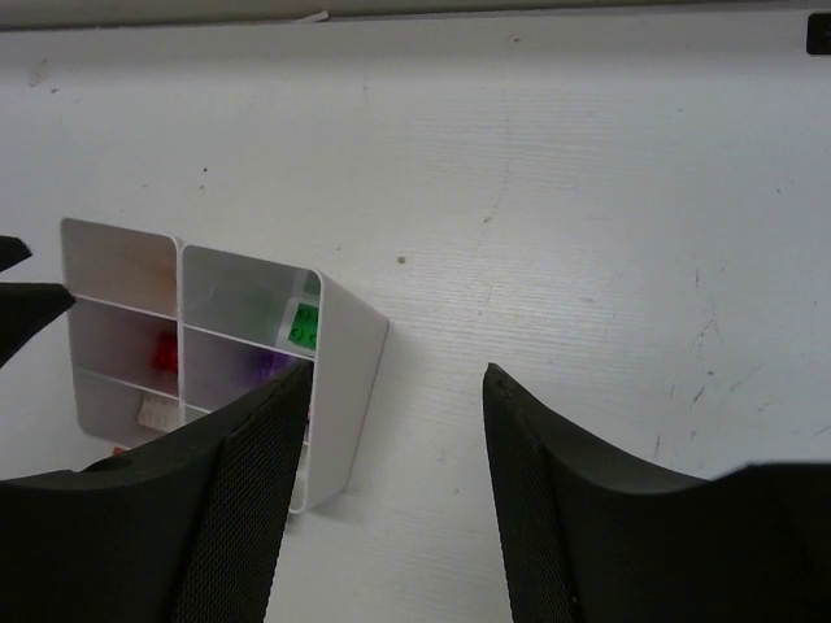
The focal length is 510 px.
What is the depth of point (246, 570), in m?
0.095
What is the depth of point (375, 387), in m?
0.395
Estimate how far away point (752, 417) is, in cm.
33.1
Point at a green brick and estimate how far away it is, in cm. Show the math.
Position in the image: (304, 325)
Endpoints: (300, 346), (312, 305)
Apparent size = sqrt((312 - 300)^2 + (346 - 305)^2) = 43 px
Real size: about 3.4 cm
Distance = focal length * real size / apparent size = 510 * 3.4 / 43 = 40.3 cm
